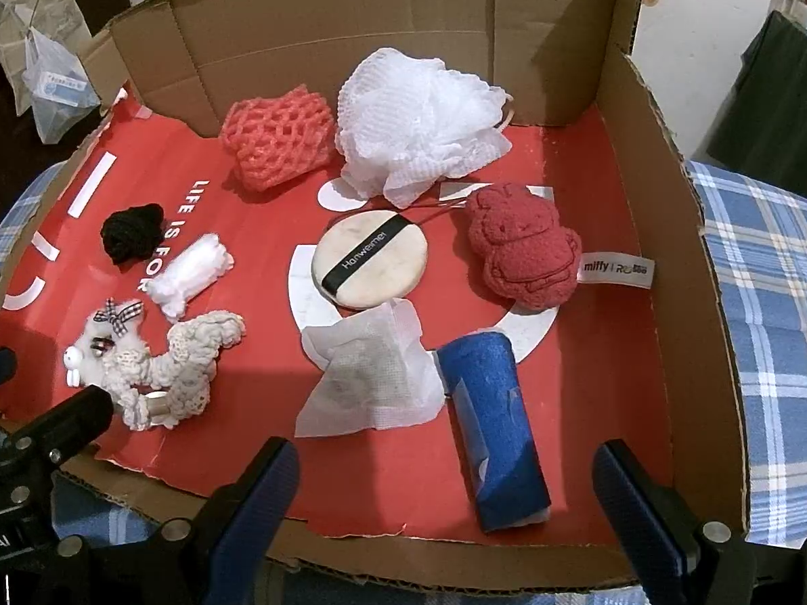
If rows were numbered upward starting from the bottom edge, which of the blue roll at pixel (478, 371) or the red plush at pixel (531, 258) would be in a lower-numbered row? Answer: the blue roll
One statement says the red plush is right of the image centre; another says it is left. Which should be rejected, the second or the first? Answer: the second
